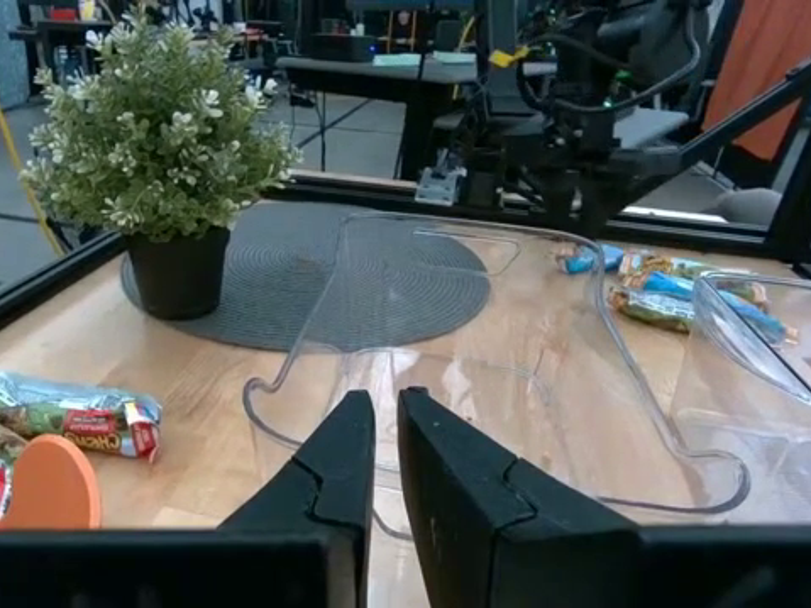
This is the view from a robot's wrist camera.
Which way, left or right, would I slide the gripper in a photo edit to move it away from the potted plant?
Right.
If the goal is to get the potted plant farther from the photo's vertical midline, should I tap its left or right side?
Right.
